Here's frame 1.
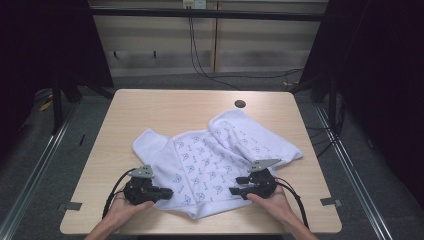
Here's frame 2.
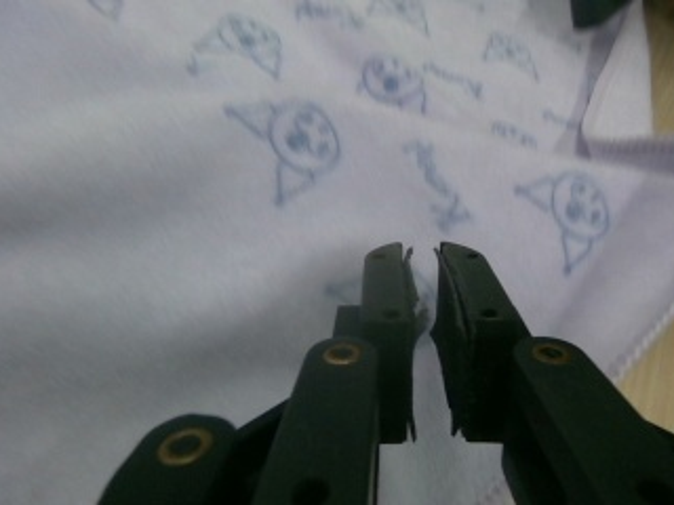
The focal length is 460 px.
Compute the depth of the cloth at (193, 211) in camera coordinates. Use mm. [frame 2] about 113 millimeters
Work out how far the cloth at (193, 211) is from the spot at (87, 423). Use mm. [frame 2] about 50 millimeters
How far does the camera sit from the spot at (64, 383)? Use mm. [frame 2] about 93 millimeters
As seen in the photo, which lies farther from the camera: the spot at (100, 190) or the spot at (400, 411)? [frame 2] the spot at (100, 190)
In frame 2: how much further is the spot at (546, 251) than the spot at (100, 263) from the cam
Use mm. about 40 millimeters
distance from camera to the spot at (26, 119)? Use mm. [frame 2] about 109 millimeters
